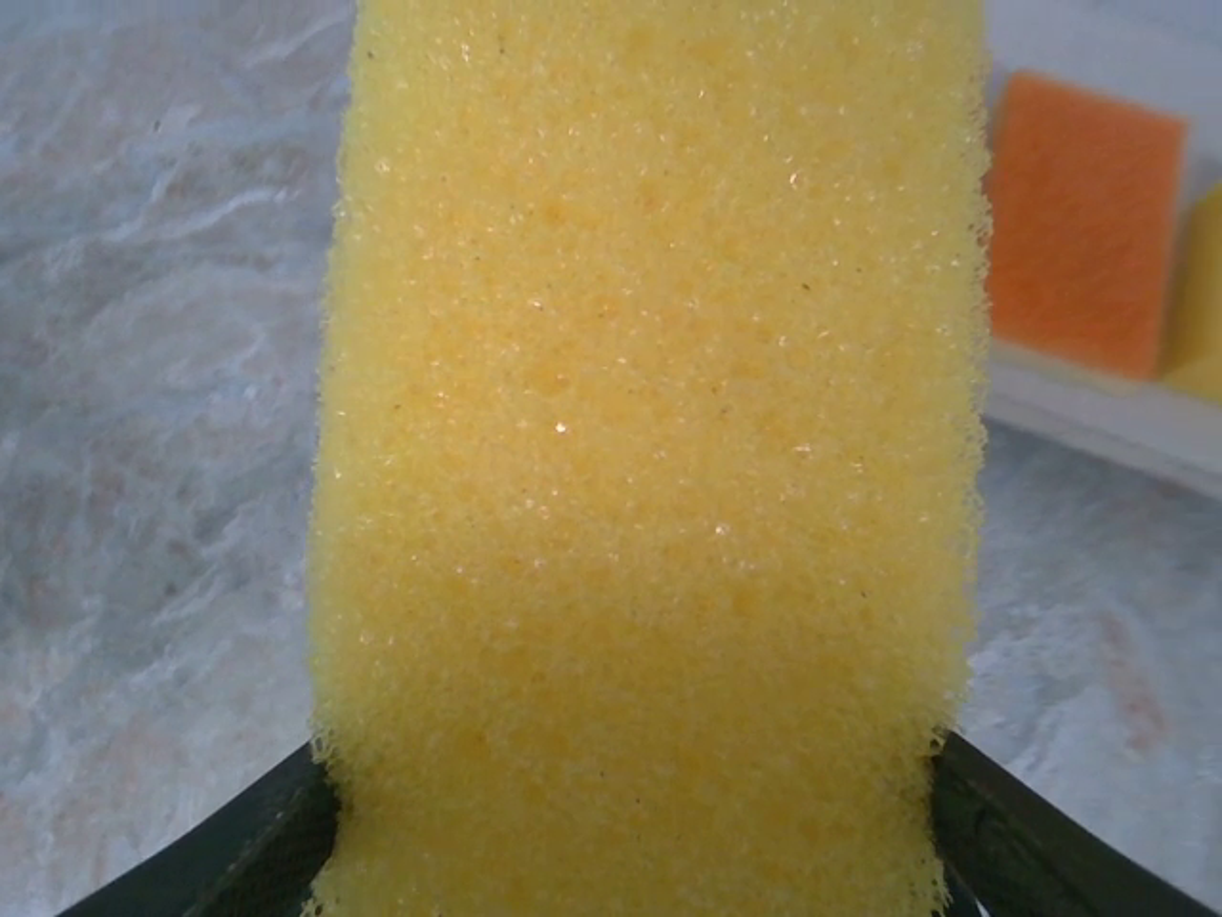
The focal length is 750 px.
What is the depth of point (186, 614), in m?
0.299
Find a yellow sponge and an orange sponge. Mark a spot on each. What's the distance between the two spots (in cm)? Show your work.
Yellow sponge: at (642, 549), depth ≈ 8.1 cm
Orange sponge: at (1083, 182), depth ≈ 27.4 cm
Gap across the image ≈ 20.3 cm
Depth gap = 27.4 − 8.1 = 19.3 cm
Straight-line distance = √(gap across the image² + depth gap²) = √(20.3² + 19.3²) = 28.0 cm
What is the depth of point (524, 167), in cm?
7.8
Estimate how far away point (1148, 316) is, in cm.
26.2
